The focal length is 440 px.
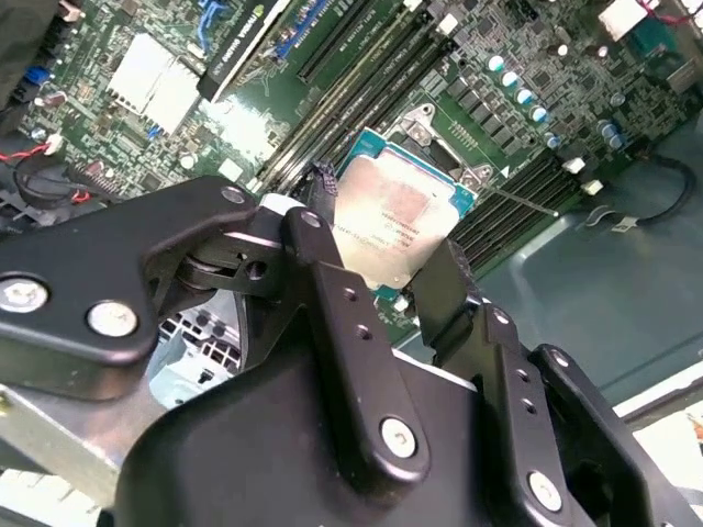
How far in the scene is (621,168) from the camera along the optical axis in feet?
0.916

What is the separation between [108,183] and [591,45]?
0.317 metres

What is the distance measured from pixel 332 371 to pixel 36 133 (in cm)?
30.8

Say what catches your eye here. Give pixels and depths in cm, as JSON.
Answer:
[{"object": "cpu", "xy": [388, 228], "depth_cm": 15.2}]

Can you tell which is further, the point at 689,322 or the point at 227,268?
the point at 689,322

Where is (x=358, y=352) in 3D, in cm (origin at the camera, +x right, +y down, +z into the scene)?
(0.1, 1.6, 7.6)

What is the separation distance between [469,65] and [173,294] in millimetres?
224

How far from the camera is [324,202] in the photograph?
0.134 m

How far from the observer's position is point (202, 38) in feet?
0.814

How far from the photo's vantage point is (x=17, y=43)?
8.51 inches

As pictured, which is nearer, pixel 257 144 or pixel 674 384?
pixel 674 384

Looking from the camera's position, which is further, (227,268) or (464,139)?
(464,139)

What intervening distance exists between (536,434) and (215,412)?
59 millimetres

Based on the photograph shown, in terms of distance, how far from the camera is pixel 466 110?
265mm

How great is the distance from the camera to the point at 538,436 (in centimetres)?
8.1

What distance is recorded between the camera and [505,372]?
9.5 centimetres

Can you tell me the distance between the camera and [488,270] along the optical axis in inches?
12.64

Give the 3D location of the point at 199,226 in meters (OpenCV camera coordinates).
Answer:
(-0.032, -0.007, 0.092)
